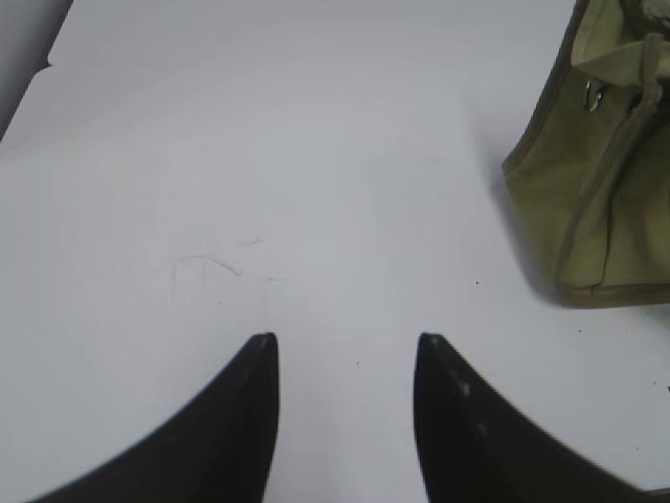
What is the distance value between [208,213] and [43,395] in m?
0.200

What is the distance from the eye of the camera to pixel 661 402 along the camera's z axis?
354 mm

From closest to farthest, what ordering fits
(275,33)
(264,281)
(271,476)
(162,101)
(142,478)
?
(142,478) → (271,476) → (264,281) → (162,101) → (275,33)

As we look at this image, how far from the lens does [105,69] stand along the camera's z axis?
67.1 cm

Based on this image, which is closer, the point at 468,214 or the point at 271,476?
the point at 271,476

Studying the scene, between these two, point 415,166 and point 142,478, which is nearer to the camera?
point 142,478

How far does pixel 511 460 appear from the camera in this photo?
0.232 ft

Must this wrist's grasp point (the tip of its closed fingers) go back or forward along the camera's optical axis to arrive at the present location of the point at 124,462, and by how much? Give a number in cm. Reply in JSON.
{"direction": "back", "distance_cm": 5.1}

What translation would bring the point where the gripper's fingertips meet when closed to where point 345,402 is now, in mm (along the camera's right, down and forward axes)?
(5, 83, 242)

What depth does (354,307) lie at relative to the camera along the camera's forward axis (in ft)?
1.360

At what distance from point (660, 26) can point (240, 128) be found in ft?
1.317

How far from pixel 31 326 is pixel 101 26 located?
0.512m

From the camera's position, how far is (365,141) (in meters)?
0.556

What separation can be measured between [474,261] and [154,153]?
35.0cm

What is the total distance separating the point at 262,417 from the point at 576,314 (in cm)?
36.5

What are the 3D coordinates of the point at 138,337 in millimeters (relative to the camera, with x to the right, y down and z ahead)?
(-153, 81, 403)

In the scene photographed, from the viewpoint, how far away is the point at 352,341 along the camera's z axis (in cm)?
39.4

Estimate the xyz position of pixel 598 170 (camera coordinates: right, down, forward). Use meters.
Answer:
(0.173, -0.042, 0.340)

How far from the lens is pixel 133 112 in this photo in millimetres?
606

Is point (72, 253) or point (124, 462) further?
point (72, 253)

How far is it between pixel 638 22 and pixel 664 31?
18 mm

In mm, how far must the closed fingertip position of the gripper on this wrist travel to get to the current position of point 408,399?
259

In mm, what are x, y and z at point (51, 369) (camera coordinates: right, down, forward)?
(-211, 101, 388)

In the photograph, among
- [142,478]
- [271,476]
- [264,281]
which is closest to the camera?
[142,478]

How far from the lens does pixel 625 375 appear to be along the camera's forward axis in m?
0.368

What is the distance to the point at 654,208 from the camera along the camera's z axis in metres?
0.357

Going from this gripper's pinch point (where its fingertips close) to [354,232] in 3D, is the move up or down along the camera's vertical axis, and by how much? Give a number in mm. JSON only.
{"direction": "up", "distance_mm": 37}
